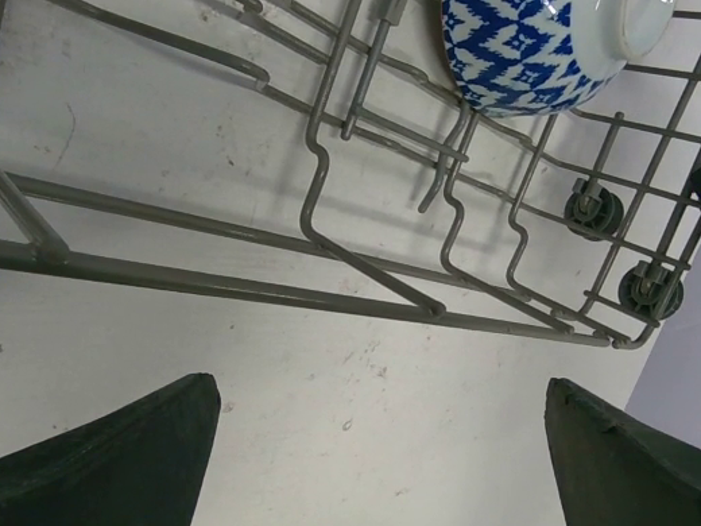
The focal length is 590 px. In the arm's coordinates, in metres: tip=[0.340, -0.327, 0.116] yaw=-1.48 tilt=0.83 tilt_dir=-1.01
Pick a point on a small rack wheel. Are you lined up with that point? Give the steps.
Small rack wheel: pixel (639, 291)
Spot straight below the gripper: (193, 261)
Error right in the image ~ 0.196 m
Error up in the image ~ -0.052 m
Image right, in the arm's axes = (cos(yaw), sin(yaw)) = (cos(-1.48), sin(-1.48)) = (0.091, -0.996)
Image up, in the arm's axes = (-sin(yaw), cos(yaw)) = (0.996, 0.091)
Move = error right * image right + error up * image up = 0.196 * (0.091, -0.996) + (-0.052) * (0.996, 0.091) = (-0.034, -0.200) m
New position = tip + move = (0.340, -0.327) + (-0.034, -0.200) = (0.306, -0.527) m
Distance to move = sqrt((-0.034)**2 + (-0.200)**2) = 0.203 m
Lined up (within 0.02 m)? 0.203 >= 0.02, so no
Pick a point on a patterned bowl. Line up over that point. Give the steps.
Patterned bowl: pixel (539, 43)
Spot straight below the gripper: (193, 261)
Error right in the image ~ 0.125 m
Error up in the image ~ 0.068 m
Image right, in the arm's axes = (cos(yaw), sin(yaw)) = (cos(-1.48), sin(-1.48)) = (0.091, -0.996)
Image up, in the arm's axes = (-sin(yaw), cos(yaw)) = (0.996, 0.091)
Move = error right * image right + error up * image up = 0.125 * (0.091, -0.996) + 0.068 * (0.996, 0.091) = (0.079, -0.118) m
New position = tip + move = (0.340, -0.327) + (0.079, -0.118) = (0.419, -0.445) m
Distance to move = sqrt(0.079**2 + (-0.118)**2) = 0.142 m
Already lined up (within 0.02 m)? 0.142 >= 0.02, so no
